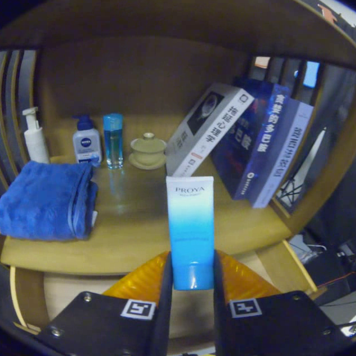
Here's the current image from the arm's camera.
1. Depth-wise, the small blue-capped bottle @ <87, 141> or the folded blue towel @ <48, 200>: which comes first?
folded blue towel
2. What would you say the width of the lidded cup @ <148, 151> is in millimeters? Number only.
72
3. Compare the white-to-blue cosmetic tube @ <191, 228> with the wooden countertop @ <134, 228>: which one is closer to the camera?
white-to-blue cosmetic tube
